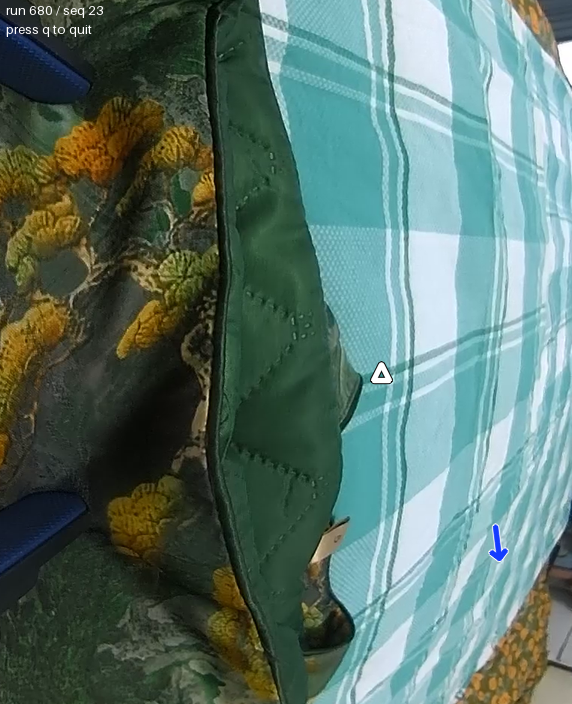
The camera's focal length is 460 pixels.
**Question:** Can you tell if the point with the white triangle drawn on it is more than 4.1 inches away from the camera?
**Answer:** yes

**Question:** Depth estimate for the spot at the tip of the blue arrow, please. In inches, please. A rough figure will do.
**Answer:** 25 inches

